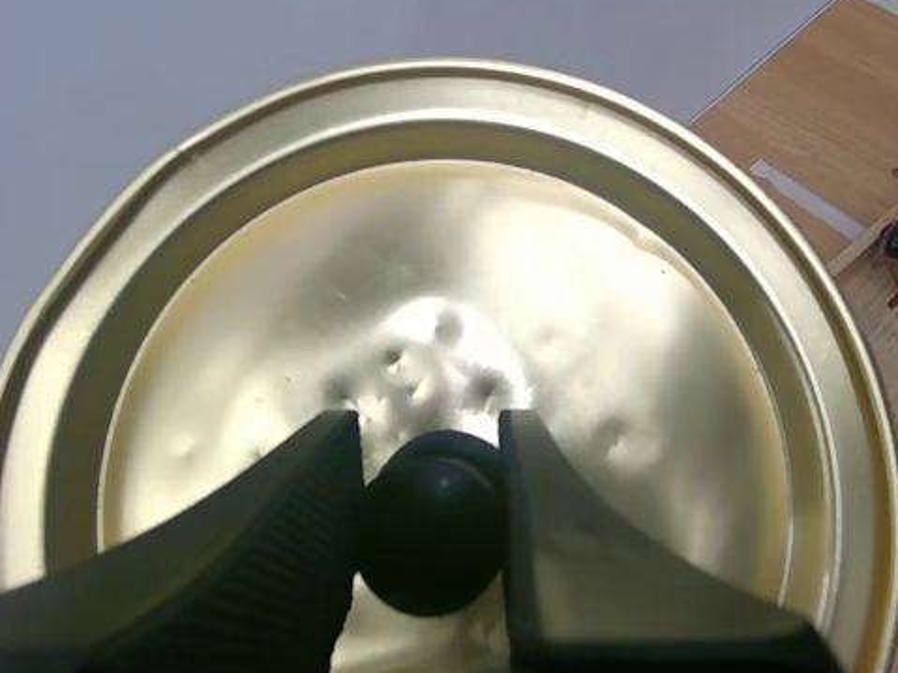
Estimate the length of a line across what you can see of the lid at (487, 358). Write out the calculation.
True size ≈ 16.0 cm
Opposite edges: (35, 306), (884, 405)
Size in pixels = √((884 − 35)² + (405 − 306)²) = 855 px
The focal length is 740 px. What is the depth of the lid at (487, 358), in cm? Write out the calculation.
Distance = focal length × true size / size in pixels = 740 × 16.0 / 855 = 13.8 cm
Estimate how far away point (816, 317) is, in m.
0.137
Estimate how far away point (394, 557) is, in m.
0.115
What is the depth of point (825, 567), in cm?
13.1
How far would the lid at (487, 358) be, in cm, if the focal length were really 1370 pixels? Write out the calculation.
Distance = focal length × true size / size in pixels = 1370 × 16.0 / 855 = 25.6 cm
